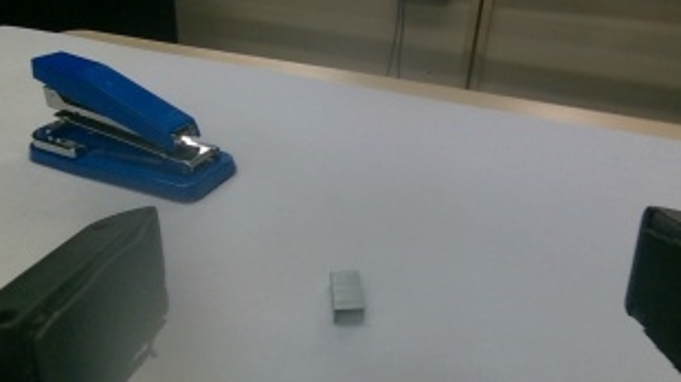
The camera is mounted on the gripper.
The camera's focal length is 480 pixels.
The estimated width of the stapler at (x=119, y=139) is 6 centimetres.
